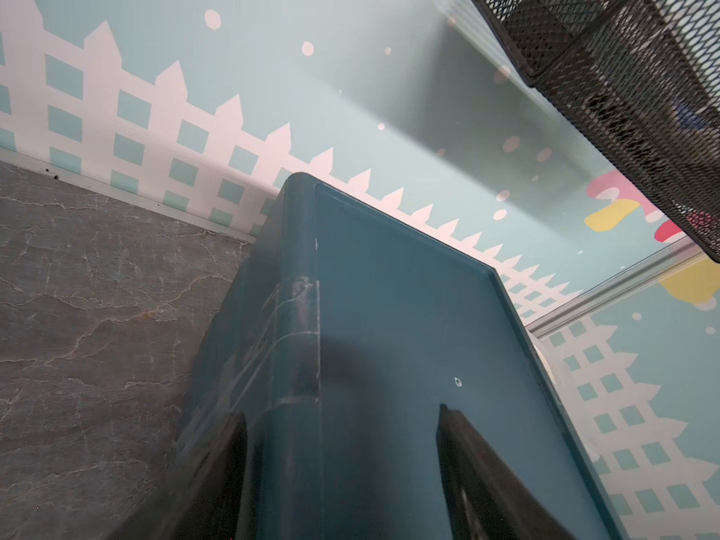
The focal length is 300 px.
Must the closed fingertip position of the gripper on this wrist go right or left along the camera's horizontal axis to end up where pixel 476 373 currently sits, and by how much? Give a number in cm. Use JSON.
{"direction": "right", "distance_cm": 6.8}

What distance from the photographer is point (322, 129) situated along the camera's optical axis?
0.355 m

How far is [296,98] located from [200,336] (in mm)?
264

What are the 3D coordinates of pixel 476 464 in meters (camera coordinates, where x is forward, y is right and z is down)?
(0.074, 0.027, 0.043)

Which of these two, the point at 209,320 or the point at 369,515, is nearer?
the point at 369,515

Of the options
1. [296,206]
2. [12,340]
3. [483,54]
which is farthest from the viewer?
[483,54]

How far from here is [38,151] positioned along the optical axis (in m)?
0.314

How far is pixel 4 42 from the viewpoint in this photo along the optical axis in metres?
0.242

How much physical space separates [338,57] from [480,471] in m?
0.346

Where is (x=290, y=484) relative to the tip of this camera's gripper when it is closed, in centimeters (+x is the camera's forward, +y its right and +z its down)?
(-2.2, -1.0, 0.2)

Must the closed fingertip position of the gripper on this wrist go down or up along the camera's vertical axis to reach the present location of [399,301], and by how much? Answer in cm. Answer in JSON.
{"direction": "up", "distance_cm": 3.3}

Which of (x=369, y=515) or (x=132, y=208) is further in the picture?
(x=132, y=208)

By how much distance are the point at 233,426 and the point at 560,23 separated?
0.260 meters

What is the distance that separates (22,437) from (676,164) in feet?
1.701

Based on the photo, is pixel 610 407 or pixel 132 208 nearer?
pixel 132 208

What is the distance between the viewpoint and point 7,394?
0.664ft

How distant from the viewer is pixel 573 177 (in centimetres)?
48.5

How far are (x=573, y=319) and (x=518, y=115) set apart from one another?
22.28 inches

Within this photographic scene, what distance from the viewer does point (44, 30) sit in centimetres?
24.2

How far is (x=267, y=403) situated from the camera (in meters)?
0.087

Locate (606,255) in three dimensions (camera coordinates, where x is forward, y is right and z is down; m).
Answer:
(0.646, 0.491, -0.028)

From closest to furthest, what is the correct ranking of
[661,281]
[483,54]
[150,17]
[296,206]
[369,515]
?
[369,515] → [296,206] → [150,17] → [483,54] → [661,281]

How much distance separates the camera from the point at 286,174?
1.278ft

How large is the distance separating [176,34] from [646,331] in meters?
0.907

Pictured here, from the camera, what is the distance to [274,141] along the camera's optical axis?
35.5 cm

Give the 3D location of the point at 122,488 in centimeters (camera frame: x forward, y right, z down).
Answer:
(21.5, -17.7, 15.2)

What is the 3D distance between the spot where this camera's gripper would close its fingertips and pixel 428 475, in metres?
0.036
